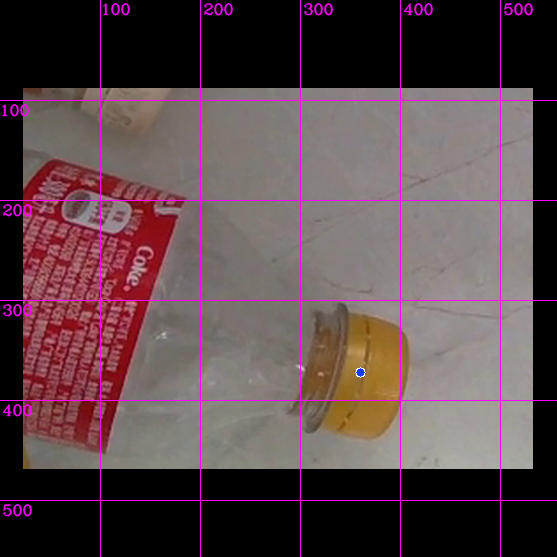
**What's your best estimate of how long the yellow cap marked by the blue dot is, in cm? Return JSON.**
{"estimate_cm": 2.8}

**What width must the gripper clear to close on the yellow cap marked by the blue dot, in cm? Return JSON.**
{"estimate_cm": 1.6}

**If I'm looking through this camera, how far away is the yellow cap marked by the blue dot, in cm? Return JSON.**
{"estimate_cm": 16.2}

